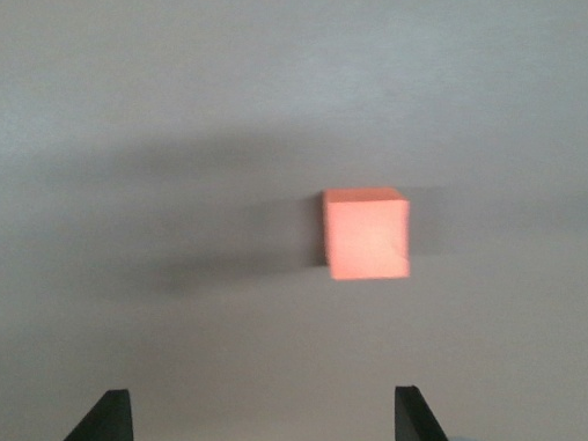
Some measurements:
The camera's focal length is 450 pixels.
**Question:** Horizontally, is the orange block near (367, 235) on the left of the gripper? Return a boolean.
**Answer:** False

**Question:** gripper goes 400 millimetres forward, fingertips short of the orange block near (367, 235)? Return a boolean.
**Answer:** False

